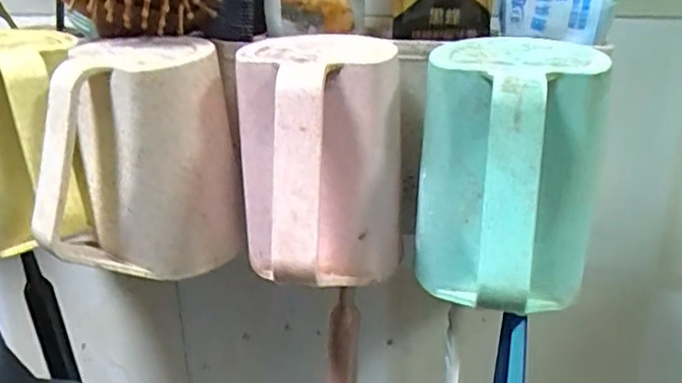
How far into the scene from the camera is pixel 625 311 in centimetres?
36.2

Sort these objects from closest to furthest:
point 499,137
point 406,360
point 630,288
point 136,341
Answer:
1. point 499,137
2. point 630,288
3. point 406,360
4. point 136,341

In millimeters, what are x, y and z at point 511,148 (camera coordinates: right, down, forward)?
(57, -14, 208)

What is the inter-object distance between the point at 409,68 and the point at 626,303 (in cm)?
19.8

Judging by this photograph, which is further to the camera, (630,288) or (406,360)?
(406,360)

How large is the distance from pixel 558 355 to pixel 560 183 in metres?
0.198

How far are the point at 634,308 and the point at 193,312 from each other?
0.279 metres

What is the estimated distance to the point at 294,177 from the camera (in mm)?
226

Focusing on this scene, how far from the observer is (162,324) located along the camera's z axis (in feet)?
1.426

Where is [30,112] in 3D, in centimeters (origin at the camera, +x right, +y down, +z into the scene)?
(-13.4, -3.4, 26.6)

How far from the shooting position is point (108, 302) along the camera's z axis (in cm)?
44.4

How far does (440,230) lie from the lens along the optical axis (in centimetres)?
25.1

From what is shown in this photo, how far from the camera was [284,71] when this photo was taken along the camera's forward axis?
9.25 inches

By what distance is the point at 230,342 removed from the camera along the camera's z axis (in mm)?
430

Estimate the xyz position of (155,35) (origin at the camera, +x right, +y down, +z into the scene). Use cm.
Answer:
(-9.0, -7.6, 30.0)

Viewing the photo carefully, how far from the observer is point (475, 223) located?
239 millimetres

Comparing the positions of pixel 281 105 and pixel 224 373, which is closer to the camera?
pixel 281 105

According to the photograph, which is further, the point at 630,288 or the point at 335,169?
the point at 630,288

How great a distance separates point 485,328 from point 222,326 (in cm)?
17.6

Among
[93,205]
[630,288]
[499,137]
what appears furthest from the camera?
[630,288]

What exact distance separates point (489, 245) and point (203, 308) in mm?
260

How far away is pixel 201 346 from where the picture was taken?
1.424 feet

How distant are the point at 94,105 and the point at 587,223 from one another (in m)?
0.210
